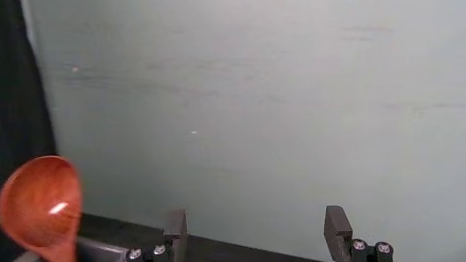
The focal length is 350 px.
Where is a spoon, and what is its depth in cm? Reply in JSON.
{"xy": [40, 200], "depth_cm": 25.6}
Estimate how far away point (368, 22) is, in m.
0.645
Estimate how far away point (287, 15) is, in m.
0.687
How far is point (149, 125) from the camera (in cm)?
85.7
